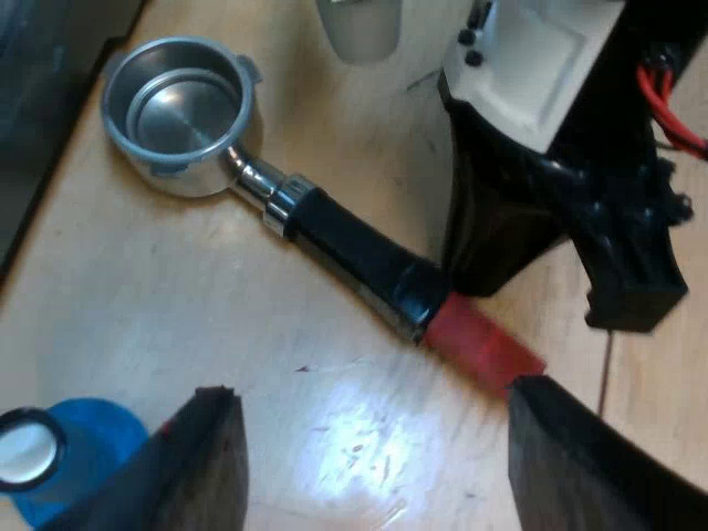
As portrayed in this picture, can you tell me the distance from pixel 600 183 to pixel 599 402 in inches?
4.98

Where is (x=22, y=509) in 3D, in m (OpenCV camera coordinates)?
(-0.118, 0.079, 0.234)

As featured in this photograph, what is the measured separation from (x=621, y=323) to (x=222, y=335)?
0.519ft

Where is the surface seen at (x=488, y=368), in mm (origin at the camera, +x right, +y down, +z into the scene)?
(49, 34, 264)

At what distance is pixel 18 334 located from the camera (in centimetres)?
26.8

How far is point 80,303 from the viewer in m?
0.275

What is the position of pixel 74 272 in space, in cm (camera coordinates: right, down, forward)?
(-11.9, -0.4, 27.9)

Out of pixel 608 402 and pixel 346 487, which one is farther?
pixel 608 402

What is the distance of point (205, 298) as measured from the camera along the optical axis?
281 millimetres

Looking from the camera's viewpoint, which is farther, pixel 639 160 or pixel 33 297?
pixel 33 297

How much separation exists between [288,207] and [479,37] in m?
0.111

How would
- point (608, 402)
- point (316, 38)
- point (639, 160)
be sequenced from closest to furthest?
point (639, 160) < point (608, 402) < point (316, 38)

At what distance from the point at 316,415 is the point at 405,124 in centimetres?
14.4

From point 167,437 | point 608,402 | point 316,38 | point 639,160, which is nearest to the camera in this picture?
point 167,437

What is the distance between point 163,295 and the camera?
279 millimetres

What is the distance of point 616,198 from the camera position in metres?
0.186

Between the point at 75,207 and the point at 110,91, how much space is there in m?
0.054

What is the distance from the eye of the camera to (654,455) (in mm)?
278

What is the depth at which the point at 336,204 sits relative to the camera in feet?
0.933

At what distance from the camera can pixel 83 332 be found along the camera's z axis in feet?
0.888

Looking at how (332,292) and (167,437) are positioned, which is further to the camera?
(332,292)

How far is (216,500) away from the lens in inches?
3.91

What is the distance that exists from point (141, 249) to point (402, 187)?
4.65 inches
